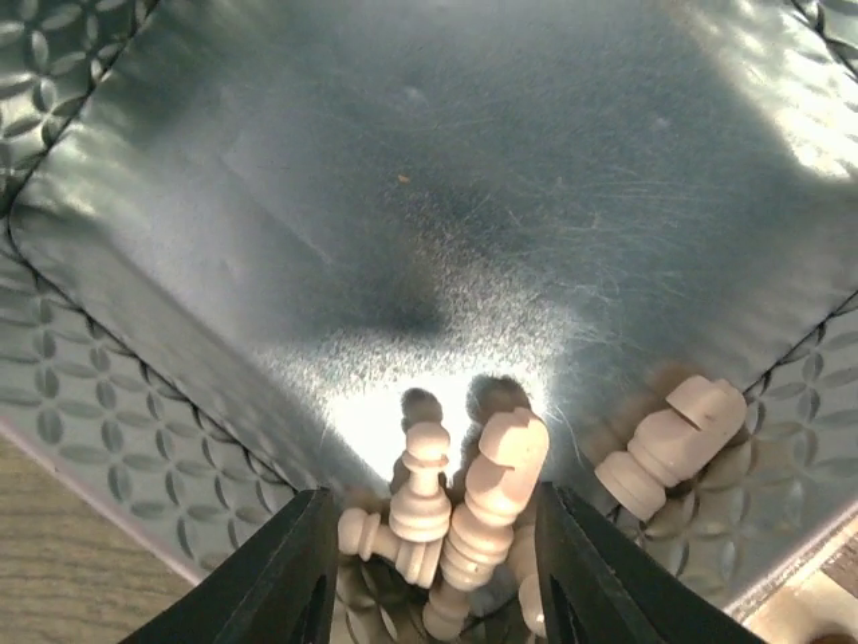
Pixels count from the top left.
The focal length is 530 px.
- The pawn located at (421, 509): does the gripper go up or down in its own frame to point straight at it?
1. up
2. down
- 2
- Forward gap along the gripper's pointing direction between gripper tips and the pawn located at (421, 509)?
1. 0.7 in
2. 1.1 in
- 2
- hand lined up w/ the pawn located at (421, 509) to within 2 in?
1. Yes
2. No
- 1
